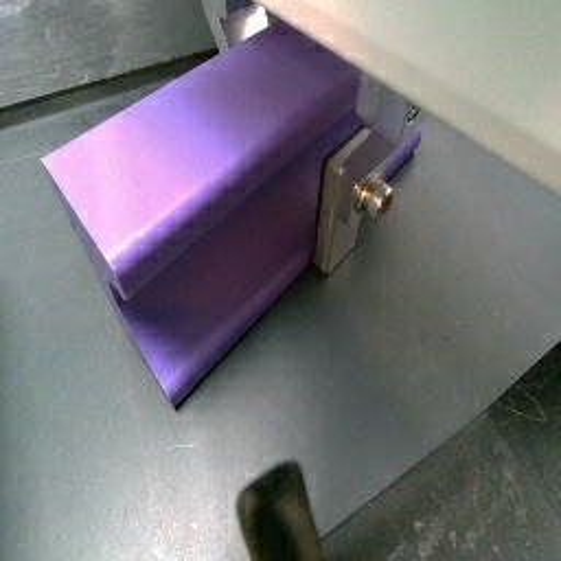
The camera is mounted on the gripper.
Q: Guess how far the spot at (316, 189) is from the lens.
Options: 131 mm | 61 mm | 28 mm | 13 mm
A: 131 mm
Q: Guess how far the spot at (307, 415) is from the lens.
Options: 217 mm | 112 mm
A: 112 mm
Q: Guess how far the spot at (226, 533) is from the lens.
Options: 96 mm | 206 mm | 141 mm
A: 96 mm
Q: Guess how far the spot at (331, 242) is from the lens.
Options: 46 mm | 133 mm | 78 mm | 27 mm
A: 133 mm
Q: Guess how far the spot at (62, 325) is from the lens.
Options: 129 mm | 214 mm
A: 129 mm
Q: Guess how far the spot at (191, 169) is from the lens.
Options: 43 mm | 194 mm | 20 mm | 91 mm
A: 91 mm
